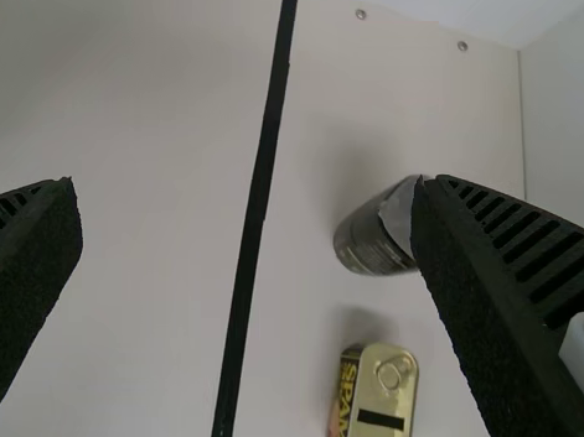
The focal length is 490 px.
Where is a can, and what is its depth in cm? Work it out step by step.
Pixel: (377, 373)
Edges: (336, 396), (413, 406)
Size in pixels = √((413 - 336)² + (406 - 396)²) = 78 px
Real size ≈ 6.5 cm
Distance = focal length × real size / size in pixels = 490 × 6.5 / 78 = 40.8 cm
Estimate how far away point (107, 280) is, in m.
0.414
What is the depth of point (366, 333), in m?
0.461
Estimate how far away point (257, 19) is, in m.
0.542
